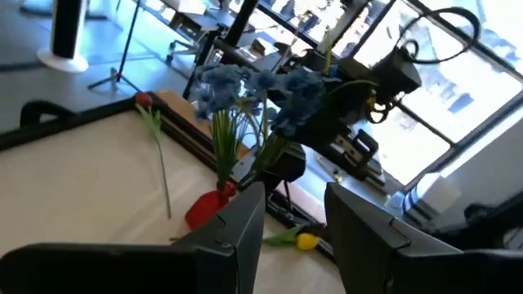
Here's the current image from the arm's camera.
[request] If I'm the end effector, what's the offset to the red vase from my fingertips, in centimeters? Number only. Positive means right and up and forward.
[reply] (-10.1, -19.1, 31.6)
